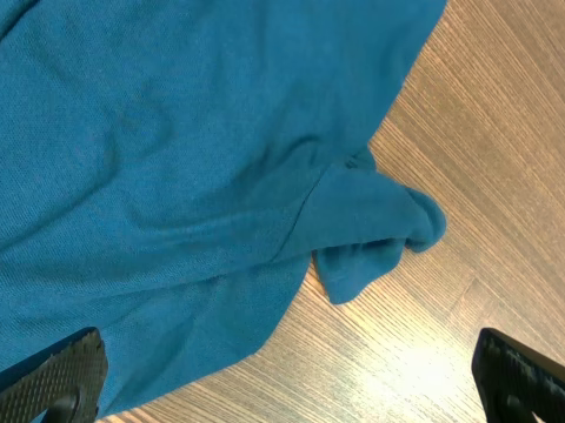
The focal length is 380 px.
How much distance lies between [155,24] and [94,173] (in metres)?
0.08

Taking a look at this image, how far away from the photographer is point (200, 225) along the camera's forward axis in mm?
214

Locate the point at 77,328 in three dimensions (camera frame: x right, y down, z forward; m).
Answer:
(-0.109, 0.062, 0.205)

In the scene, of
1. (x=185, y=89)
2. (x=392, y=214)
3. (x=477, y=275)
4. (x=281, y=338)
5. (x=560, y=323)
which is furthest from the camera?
(x=560, y=323)

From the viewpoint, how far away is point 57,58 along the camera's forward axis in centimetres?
18.3

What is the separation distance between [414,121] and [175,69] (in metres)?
0.18

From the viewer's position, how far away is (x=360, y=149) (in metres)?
0.25

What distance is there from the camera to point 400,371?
297 millimetres

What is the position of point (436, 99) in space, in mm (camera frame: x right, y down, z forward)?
(121, -88, 296)

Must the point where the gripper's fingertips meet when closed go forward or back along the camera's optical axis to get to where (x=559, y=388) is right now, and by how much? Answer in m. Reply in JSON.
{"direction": "back", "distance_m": 0.031}

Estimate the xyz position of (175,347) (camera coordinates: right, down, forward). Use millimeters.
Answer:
(-63, 81, 228)

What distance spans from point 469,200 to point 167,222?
240mm

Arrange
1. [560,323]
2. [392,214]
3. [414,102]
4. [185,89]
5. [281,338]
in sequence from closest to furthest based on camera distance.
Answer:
[185,89], [392,214], [281,338], [414,102], [560,323]

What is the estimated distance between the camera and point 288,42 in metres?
0.23

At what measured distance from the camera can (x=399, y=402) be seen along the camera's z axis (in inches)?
11.74

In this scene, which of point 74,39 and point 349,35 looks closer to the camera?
point 74,39

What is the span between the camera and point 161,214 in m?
0.22

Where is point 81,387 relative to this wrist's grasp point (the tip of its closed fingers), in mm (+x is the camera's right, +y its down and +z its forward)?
(-47, 6, -9)

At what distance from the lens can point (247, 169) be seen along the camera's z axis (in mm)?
234

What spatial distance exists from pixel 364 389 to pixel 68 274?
0.22 metres

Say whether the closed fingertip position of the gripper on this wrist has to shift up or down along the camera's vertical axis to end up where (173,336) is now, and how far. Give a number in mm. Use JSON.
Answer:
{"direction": "down", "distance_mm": 40}

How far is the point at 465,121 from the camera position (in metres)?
0.31

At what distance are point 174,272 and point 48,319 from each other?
67 millimetres

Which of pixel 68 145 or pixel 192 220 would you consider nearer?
pixel 68 145

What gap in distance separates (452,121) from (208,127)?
19.9 centimetres

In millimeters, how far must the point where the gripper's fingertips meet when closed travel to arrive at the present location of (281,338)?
175

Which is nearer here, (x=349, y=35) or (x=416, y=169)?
(x=349, y=35)
